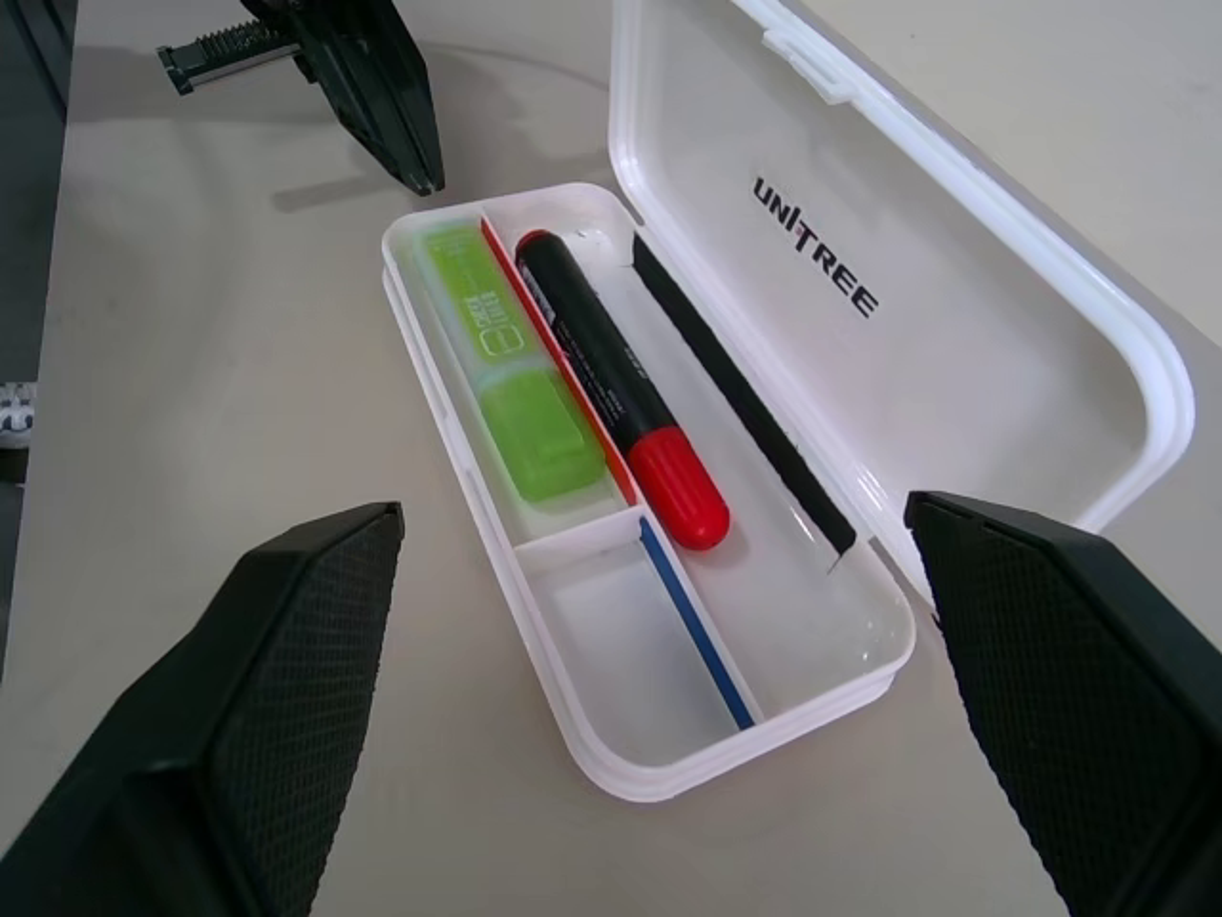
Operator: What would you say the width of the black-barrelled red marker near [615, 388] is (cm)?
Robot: approx. 1.9 cm
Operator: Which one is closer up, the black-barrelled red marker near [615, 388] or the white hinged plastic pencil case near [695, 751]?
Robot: the white hinged plastic pencil case
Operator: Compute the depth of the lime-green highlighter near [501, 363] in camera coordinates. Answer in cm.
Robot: approx. 23.7 cm
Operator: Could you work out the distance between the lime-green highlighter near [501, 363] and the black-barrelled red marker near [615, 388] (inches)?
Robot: approx. 1.5 in
